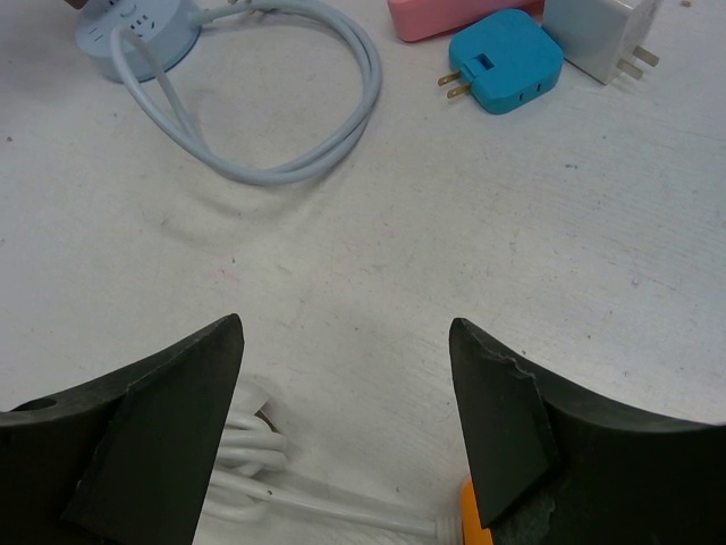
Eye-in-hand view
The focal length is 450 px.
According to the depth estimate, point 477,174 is 27.4 cm from the camera.
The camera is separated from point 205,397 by 11.8 cm.
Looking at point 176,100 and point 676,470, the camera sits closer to point 676,470.
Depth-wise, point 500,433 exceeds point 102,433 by 2.3 cm.
